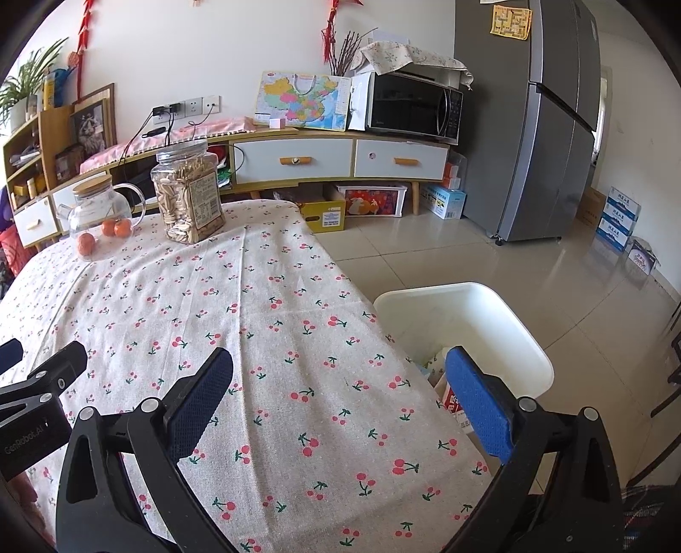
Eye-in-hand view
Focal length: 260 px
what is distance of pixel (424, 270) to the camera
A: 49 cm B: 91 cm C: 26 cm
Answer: B: 91 cm
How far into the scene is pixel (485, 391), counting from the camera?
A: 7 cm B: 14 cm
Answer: A: 7 cm
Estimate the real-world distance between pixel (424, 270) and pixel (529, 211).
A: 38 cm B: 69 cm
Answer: B: 69 cm
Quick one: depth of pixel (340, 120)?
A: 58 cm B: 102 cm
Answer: B: 102 cm
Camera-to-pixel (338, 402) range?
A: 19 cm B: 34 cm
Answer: A: 19 cm
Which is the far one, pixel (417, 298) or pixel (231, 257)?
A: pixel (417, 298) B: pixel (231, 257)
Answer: A: pixel (417, 298)
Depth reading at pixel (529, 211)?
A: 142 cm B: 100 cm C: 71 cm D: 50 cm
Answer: B: 100 cm
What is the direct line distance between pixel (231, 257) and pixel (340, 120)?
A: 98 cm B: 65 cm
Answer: A: 98 cm
